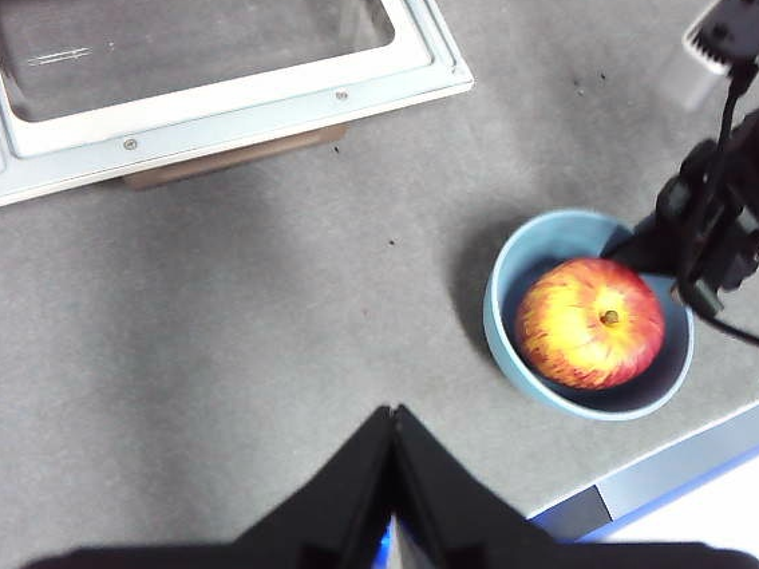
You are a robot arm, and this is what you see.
How far in front of the end effector tip, along its axis, is the blue bowl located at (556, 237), in cm?
23.1 cm.
How big is the gap between the gripper tips and the apple, in cm?
21.6 cm.
Checking alignment with the blue bowl: does the arm go left or right?
Right.
